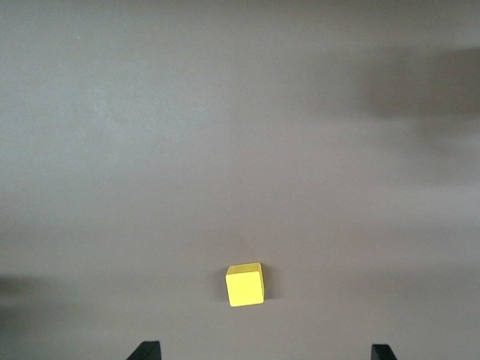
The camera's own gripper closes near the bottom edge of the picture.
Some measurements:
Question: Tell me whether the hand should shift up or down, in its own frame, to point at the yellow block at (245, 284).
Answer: down

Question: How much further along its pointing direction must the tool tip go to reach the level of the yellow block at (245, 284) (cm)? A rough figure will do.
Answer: 35 centimetres

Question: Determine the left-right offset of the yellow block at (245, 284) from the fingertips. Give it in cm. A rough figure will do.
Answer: left: 6 centimetres

